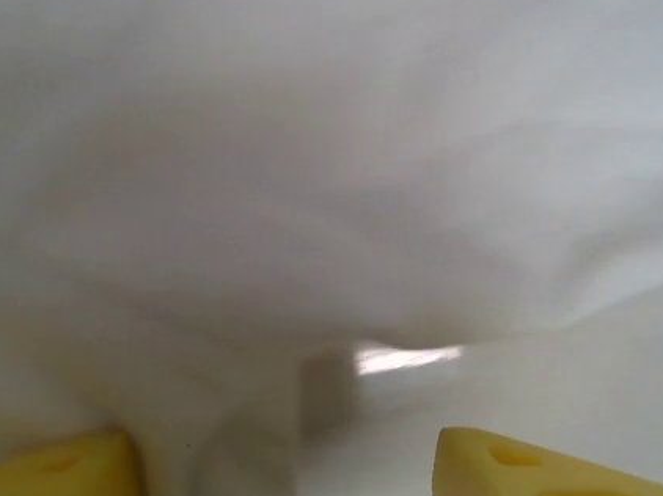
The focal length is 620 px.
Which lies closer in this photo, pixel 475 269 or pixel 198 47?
pixel 198 47

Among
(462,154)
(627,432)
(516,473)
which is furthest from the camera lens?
(627,432)

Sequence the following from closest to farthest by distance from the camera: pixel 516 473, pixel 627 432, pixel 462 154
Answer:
pixel 516 473 < pixel 462 154 < pixel 627 432

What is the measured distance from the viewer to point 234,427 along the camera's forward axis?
95 millimetres

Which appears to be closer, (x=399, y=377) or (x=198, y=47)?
(x=198, y=47)

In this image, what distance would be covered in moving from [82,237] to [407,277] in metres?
0.050

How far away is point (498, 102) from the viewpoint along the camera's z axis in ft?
0.332

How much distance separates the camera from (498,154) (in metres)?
0.103

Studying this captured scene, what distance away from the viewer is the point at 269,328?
9.4 cm

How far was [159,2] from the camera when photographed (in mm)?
78

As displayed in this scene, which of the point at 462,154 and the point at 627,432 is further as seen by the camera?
the point at 627,432

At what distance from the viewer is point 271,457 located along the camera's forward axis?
0.099 metres

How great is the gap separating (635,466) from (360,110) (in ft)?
0.315

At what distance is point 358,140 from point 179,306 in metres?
0.036

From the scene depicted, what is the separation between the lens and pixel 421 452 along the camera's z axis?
0.362 feet

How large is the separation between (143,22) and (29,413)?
0.055 metres

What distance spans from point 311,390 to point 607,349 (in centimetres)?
6.0

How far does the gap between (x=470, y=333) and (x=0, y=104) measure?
0.266 ft

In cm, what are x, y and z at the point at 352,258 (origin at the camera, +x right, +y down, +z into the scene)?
(0.3, 0.2, 9.7)

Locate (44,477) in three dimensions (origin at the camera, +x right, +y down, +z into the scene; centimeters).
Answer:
(-3.5, 2.8, 7.3)

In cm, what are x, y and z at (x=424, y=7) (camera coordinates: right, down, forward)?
(1.4, -3.6, 9.3)

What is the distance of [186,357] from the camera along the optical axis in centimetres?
8.9

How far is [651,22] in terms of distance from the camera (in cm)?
11.0
